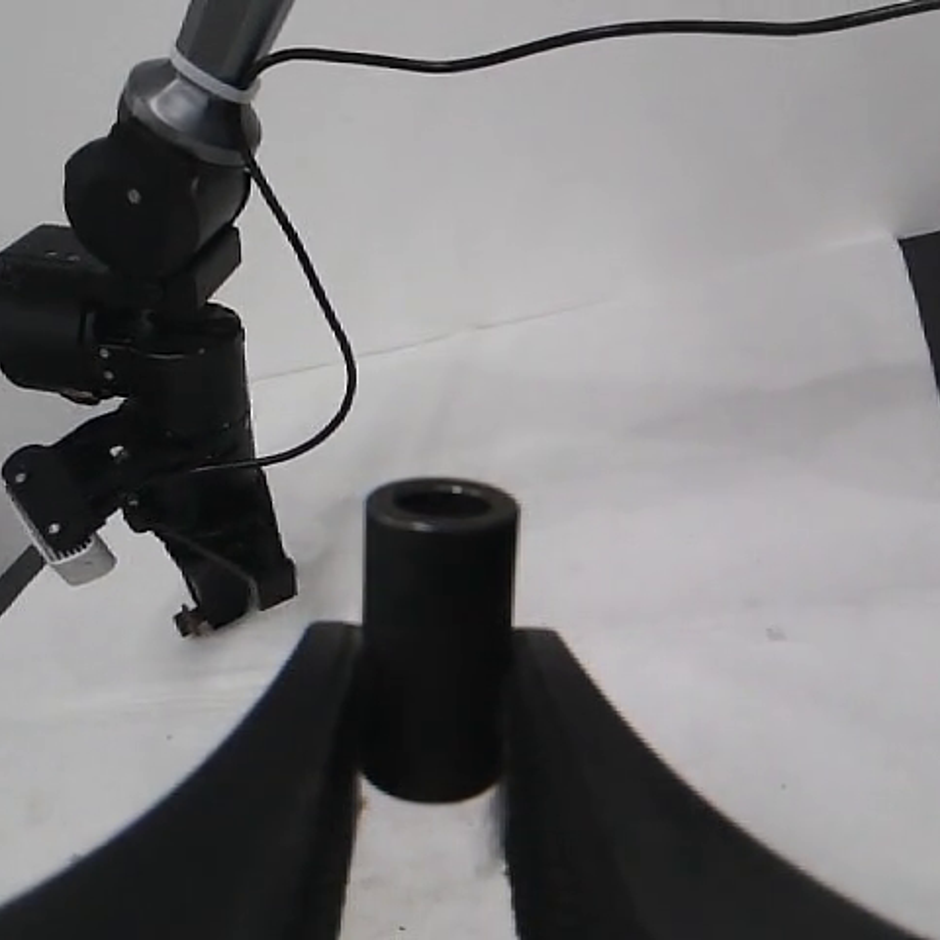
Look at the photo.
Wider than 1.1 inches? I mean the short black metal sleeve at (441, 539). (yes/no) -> no
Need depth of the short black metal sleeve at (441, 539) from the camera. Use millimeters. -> approx. 101 millimeters
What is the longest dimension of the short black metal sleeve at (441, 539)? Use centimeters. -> approx. 3.6 centimeters
